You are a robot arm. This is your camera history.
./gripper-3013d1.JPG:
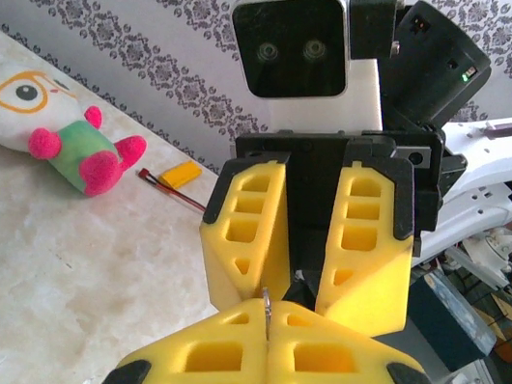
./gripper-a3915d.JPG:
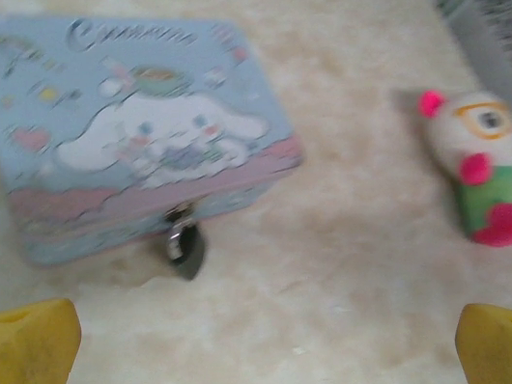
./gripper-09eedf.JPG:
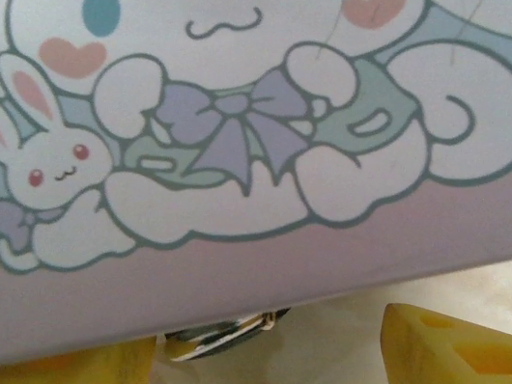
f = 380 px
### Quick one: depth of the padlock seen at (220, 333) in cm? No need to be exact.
9 cm

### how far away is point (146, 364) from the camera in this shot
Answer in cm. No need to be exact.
9 cm

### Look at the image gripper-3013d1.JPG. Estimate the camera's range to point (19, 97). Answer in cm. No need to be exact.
42 cm

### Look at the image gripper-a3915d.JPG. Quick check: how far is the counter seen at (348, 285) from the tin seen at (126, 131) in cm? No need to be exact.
22 cm

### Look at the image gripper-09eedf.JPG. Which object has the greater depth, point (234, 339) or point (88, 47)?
point (234, 339)

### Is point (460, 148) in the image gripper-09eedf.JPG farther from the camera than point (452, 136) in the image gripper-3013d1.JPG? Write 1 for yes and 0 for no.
0

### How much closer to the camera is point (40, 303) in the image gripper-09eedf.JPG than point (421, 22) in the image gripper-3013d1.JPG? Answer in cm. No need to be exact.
15 cm

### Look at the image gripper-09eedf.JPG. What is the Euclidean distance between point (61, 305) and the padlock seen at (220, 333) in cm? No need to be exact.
4 cm

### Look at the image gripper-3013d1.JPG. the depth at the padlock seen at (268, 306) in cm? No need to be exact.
9 cm

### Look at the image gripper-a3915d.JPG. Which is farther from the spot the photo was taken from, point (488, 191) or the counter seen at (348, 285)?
point (488, 191)

